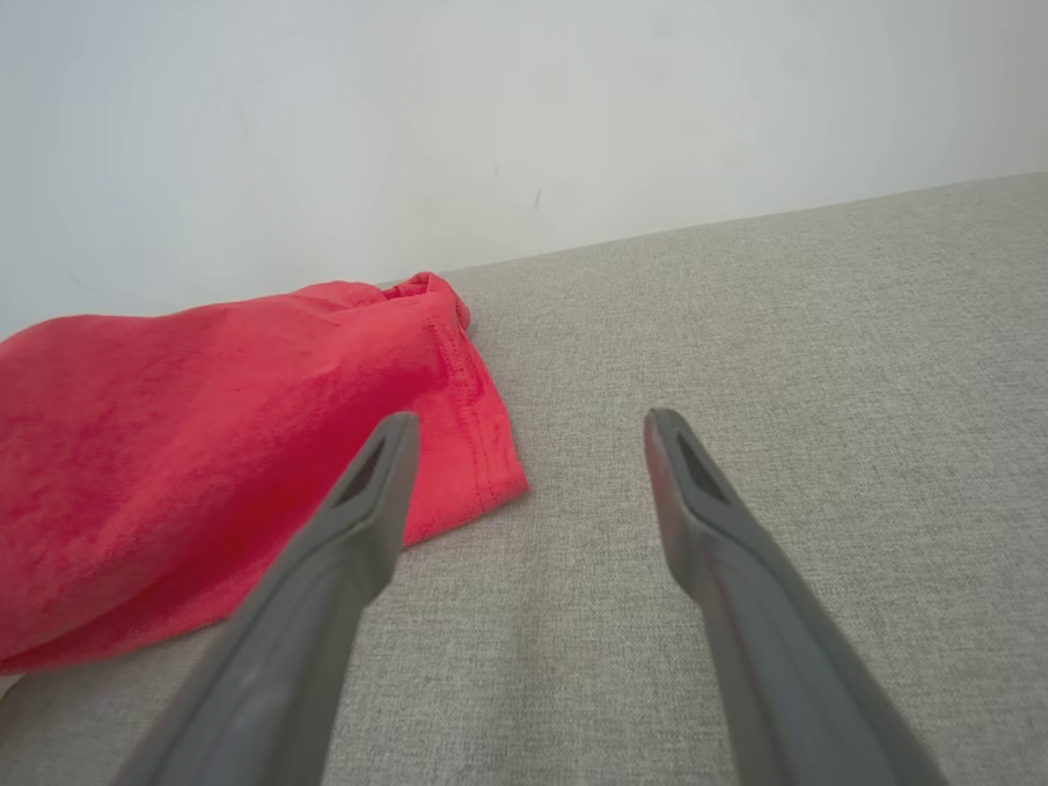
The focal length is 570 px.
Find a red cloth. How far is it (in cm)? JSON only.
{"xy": [65, 492], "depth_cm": 17.6}
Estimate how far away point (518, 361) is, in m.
0.287
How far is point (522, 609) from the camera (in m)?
0.180
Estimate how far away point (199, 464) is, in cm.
19.1
